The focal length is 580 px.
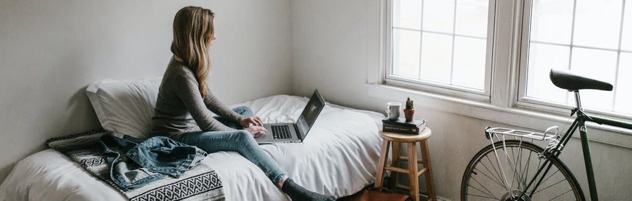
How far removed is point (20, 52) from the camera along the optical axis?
286cm

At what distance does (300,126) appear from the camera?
10.7 feet

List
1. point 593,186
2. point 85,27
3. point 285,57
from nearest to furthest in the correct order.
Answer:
point 593,186
point 85,27
point 285,57

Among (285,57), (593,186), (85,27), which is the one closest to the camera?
(593,186)

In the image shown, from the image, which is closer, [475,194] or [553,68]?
[553,68]

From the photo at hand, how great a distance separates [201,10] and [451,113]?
59.9 inches

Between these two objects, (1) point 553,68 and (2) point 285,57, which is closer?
(1) point 553,68

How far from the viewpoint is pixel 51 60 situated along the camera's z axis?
296 centimetres

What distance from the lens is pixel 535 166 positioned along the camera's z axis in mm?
3016

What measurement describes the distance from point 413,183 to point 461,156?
1.30 feet

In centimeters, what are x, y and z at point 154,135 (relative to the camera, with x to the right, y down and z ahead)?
(-84, 18, 300)

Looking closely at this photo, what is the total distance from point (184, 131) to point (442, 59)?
1.53m

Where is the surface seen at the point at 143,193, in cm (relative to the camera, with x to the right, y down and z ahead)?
(-71, 39, 240)

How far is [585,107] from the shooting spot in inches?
113

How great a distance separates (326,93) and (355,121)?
683 millimetres

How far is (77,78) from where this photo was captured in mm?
3080

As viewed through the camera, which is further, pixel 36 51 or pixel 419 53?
pixel 419 53

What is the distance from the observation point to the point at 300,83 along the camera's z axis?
4219mm

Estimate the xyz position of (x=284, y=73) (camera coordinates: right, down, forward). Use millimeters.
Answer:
(-228, -195, 4215)

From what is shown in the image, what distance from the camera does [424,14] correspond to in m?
3.42

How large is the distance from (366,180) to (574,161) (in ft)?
3.60

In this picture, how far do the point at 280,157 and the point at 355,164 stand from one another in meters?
0.51

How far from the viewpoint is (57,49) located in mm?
2975
